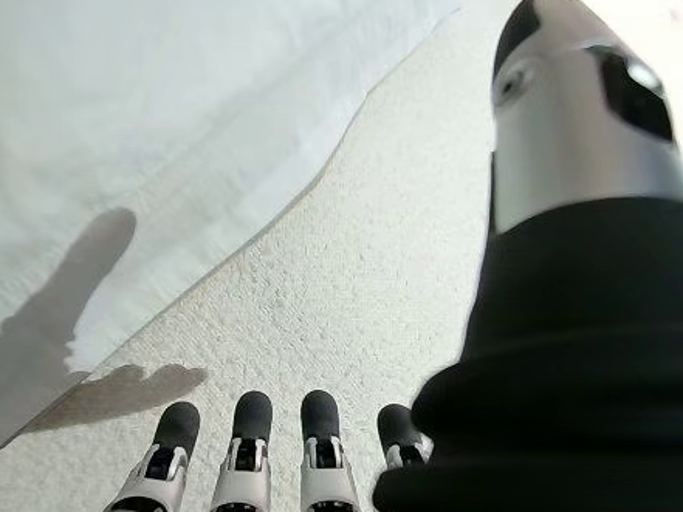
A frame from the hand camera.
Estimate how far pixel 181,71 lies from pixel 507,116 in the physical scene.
20.7cm.
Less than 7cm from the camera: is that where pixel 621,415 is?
Yes.
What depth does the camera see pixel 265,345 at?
24.5cm.
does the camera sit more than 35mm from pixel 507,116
Yes.
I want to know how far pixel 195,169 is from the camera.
25.1cm.
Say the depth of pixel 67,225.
22.9cm.
